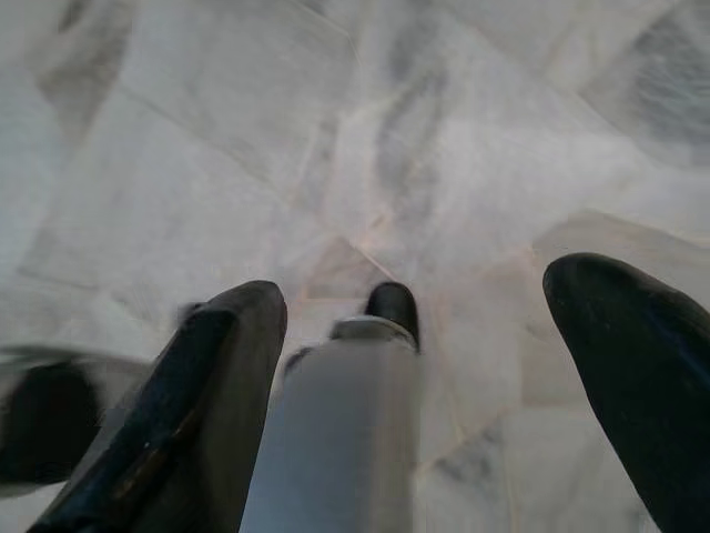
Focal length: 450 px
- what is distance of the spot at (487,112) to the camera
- roughly 59.0 cm
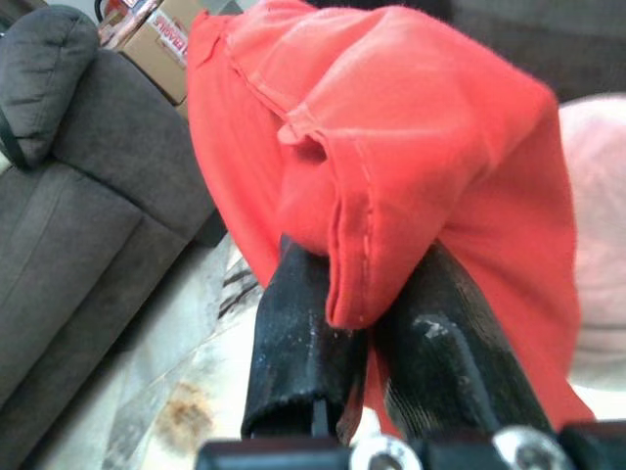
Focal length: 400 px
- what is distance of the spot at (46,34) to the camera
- roughly 65.1 cm
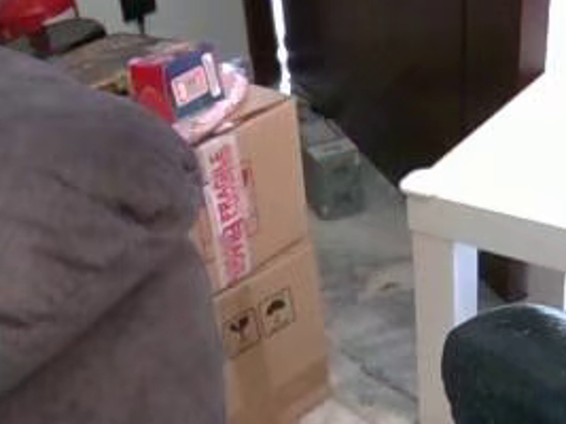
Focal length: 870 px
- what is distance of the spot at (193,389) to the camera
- roughly 68.0 cm
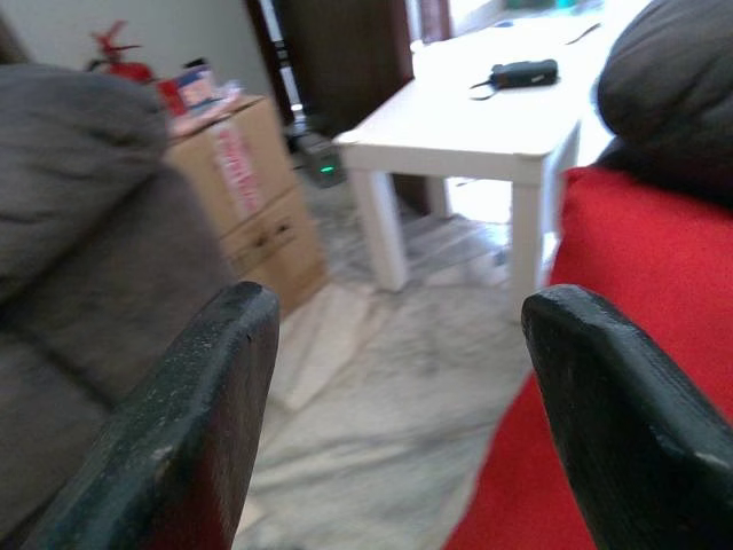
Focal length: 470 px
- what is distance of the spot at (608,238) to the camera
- roughly 30.5 cm
